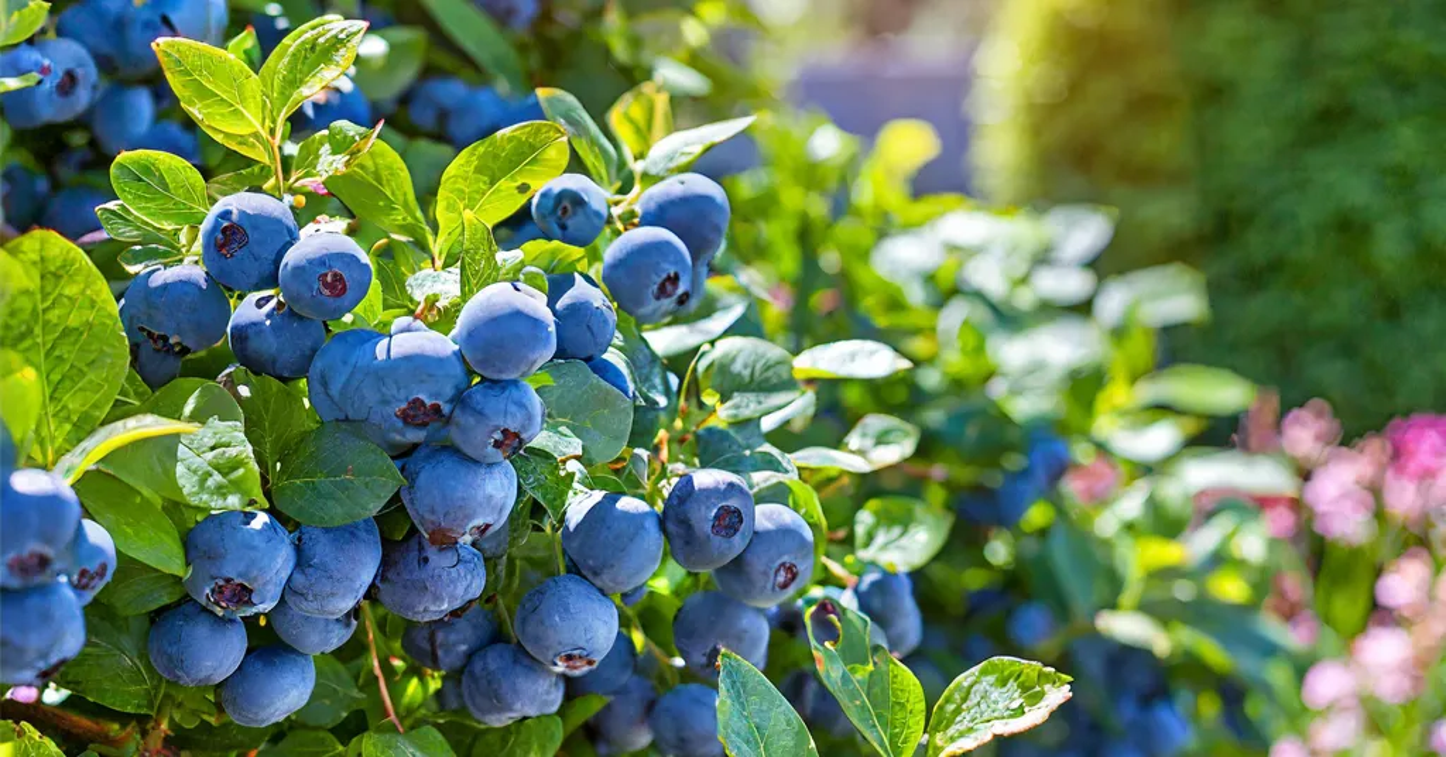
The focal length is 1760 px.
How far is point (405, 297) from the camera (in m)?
0.298
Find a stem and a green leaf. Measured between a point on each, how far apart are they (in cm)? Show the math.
Stem: at (379, 668), depth: about 31.0 cm
Green leaf: at (116, 442), depth: about 24.8 cm
Gap across the image: about 4.9 cm
Depth gap = 31.0 - 24.8 = 6.2 cm
Distance = sqrt(gap across the image^2 + depth gap^2) = sqrt(4.9^2 + 6.2^2) = 7.9 cm
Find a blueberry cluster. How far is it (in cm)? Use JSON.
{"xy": [259, 271], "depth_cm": 28.0}
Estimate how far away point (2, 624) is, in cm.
23.3
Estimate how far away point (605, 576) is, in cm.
29.4
